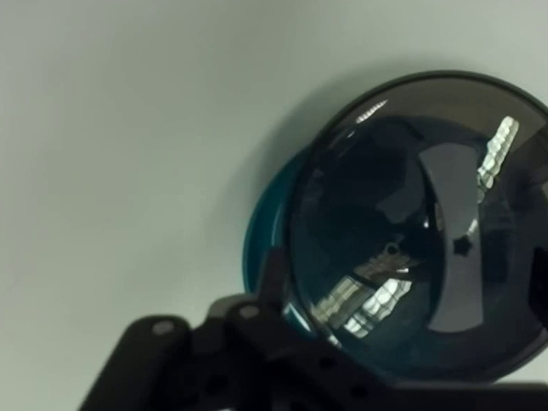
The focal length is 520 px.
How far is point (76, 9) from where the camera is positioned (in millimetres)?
197

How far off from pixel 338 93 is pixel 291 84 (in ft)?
0.059

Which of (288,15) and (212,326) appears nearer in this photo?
(212,326)

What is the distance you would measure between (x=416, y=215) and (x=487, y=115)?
0.143 ft

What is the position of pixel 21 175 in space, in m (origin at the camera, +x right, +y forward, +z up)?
(-0.103, 0.220, 0.012)

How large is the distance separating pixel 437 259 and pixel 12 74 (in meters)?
0.175

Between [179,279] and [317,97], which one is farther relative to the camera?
[179,279]

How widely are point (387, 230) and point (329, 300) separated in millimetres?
33

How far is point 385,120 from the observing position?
17.8cm

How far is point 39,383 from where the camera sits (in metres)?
0.250

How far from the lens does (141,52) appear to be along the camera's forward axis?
19.9 centimetres

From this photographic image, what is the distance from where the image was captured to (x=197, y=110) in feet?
0.666

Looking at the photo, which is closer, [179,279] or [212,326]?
[212,326]

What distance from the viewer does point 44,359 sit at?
24.5 cm

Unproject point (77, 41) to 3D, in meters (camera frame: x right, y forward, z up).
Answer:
(-0.074, 0.201, 0.062)

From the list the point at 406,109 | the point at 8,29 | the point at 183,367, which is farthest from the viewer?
the point at 8,29

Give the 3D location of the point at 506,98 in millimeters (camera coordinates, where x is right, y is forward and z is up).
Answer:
(82, 178, 38)

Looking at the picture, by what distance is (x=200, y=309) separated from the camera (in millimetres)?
229

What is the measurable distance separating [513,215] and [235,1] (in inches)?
4.97

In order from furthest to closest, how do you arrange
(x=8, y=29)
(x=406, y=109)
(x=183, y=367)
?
(x=8, y=29)
(x=406, y=109)
(x=183, y=367)

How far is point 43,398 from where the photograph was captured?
0.252 meters

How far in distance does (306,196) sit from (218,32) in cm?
7.1

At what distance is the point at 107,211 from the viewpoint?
220mm
